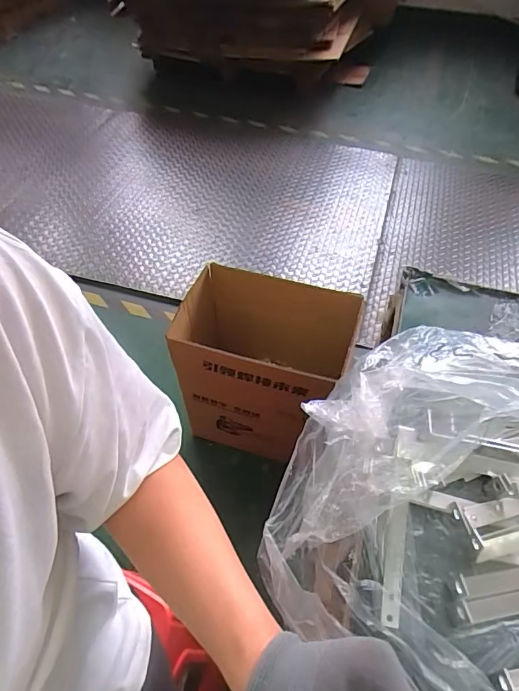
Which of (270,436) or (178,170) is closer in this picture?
(270,436)

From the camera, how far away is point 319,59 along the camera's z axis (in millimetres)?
2216

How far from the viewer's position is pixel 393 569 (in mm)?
363

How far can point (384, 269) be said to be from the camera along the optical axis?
168.7 centimetres

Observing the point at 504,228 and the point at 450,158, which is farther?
the point at 450,158

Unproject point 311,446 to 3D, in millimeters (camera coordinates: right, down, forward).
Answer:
(44, 84, 370)

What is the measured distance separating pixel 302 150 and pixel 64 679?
2.16 meters

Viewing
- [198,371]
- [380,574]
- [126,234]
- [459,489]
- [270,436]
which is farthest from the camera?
[126,234]

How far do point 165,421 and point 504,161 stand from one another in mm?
2373

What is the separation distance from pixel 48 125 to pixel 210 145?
0.85 meters

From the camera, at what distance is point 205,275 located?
1053mm

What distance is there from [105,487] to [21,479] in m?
0.08

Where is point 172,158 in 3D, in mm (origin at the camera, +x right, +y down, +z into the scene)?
(-392, -844, 2050)

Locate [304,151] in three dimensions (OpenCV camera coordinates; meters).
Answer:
(0.212, -0.909, 2.123)

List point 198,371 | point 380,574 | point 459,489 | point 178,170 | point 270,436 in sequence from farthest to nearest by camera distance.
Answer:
point 178,170 → point 270,436 → point 198,371 → point 459,489 → point 380,574

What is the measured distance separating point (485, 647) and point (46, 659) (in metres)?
0.33

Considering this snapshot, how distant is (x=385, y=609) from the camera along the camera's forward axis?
346mm

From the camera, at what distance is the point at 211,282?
1.06 meters

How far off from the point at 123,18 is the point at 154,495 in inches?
100.27

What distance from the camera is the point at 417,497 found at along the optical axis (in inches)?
16.11

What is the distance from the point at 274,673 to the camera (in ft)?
0.84

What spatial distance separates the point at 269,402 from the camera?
0.98 m

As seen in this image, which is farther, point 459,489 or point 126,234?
point 126,234
